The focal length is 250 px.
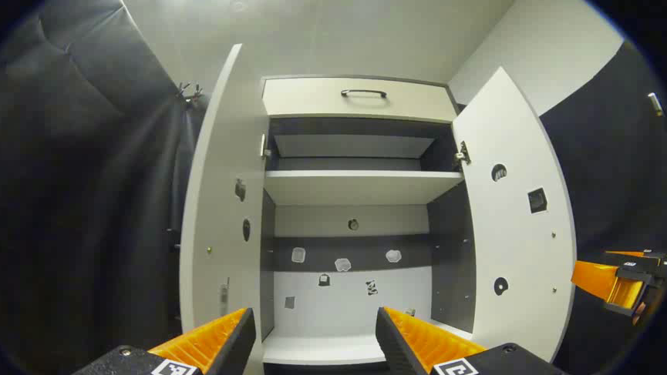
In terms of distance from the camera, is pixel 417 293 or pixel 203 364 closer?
pixel 203 364

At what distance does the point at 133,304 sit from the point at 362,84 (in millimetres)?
948

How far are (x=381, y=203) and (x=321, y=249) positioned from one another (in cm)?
23.8

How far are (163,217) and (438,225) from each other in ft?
2.856

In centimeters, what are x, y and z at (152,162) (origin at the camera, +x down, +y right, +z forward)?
(-10.9, -60.4, 66.3)

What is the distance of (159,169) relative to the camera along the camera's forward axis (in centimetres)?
69.3

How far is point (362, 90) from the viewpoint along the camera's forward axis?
58.2cm

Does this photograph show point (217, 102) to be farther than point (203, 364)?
Yes

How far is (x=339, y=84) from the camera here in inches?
23.79

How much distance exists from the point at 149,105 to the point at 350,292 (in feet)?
3.177

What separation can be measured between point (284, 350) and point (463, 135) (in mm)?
690

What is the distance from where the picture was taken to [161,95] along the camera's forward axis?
2.314 ft

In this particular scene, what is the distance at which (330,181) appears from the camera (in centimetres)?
56.0

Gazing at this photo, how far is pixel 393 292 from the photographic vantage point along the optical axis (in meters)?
0.662

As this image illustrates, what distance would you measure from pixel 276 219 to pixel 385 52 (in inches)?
61.51

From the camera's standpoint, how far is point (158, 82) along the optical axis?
67.6 cm

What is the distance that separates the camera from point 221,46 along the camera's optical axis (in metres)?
1.260

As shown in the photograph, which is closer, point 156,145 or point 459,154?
point 459,154

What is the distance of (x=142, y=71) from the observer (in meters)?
0.577

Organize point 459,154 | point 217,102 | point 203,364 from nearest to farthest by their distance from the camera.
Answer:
point 203,364, point 217,102, point 459,154

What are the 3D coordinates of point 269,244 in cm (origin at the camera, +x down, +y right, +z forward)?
(17.2, -16.9, 62.2)

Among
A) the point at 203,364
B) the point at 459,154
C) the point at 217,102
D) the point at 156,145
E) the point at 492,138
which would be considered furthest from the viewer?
the point at 156,145

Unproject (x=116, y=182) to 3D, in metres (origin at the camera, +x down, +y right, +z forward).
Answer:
(-0.027, -0.602, 0.492)
